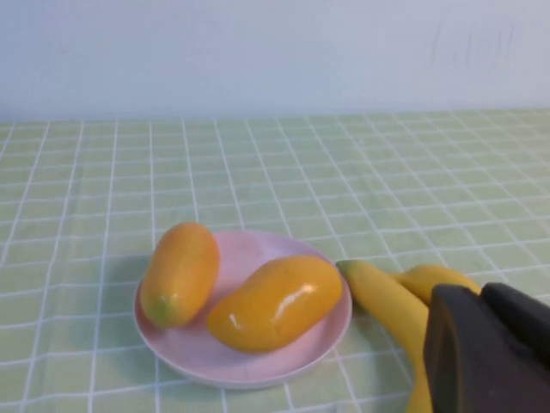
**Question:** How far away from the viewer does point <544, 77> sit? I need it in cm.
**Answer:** 85.3 cm

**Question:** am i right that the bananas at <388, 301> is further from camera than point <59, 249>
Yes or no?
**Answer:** No

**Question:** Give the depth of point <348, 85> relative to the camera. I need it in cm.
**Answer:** 81.0 cm

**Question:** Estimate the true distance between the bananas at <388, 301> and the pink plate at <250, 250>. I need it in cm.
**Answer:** 15.4 cm

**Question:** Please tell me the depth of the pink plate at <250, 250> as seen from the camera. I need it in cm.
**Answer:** 52.7 cm

